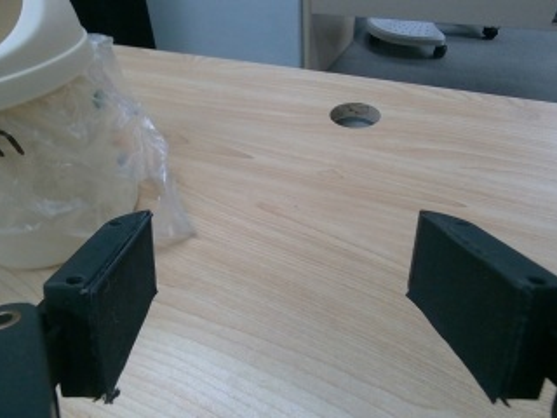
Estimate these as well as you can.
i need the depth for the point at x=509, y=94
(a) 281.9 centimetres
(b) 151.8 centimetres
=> (b) 151.8 centimetres
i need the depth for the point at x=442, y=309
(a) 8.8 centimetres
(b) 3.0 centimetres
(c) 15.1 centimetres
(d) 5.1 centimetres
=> (a) 8.8 centimetres
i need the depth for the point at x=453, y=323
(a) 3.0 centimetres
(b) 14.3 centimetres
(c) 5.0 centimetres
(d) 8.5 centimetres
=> (d) 8.5 centimetres
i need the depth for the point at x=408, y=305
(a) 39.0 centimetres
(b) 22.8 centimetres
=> (b) 22.8 centimetres
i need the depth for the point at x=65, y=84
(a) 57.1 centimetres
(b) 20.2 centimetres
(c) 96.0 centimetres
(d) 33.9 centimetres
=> (b) 20.2 centimetres
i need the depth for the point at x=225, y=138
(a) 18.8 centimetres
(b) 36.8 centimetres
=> (b) 36.8 centimetres
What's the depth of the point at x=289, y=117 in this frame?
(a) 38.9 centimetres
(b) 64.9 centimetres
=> (a) 38.9 centimetres
